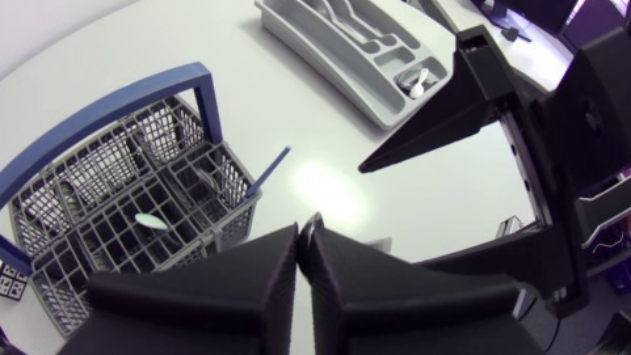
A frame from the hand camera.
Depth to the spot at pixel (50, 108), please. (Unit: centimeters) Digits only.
33.7
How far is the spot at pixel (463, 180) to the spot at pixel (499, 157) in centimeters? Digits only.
14.8
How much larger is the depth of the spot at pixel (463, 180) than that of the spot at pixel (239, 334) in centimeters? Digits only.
44.2
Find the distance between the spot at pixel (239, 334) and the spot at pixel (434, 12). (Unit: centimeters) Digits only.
125.2
